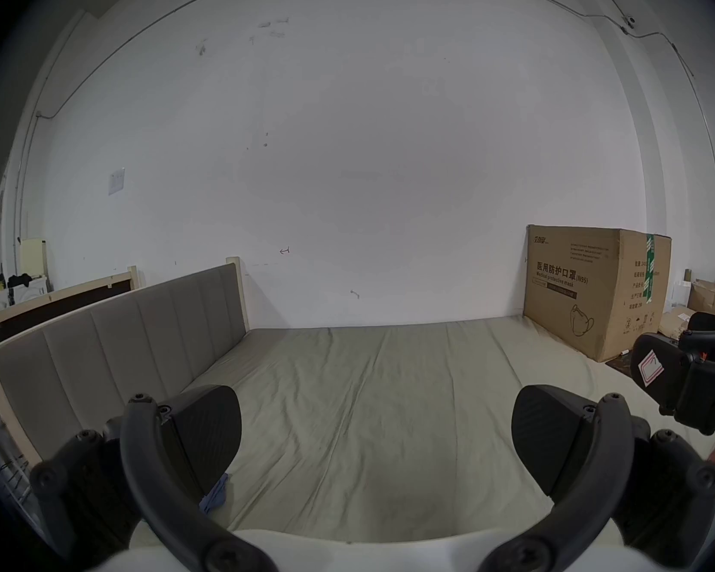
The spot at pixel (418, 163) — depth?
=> 101 centimeters
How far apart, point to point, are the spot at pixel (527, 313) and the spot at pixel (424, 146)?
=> 102 centimeters
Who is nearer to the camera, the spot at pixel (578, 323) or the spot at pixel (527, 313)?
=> the spot at pixel (578, 323)
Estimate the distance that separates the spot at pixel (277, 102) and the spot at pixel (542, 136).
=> 144 centimeters
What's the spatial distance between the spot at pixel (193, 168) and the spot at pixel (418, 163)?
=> 120 centimeters
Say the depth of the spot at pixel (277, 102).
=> 97 centimeters
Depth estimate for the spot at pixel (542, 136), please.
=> 91 centimeters
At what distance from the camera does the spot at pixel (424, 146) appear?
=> 99 centimeters
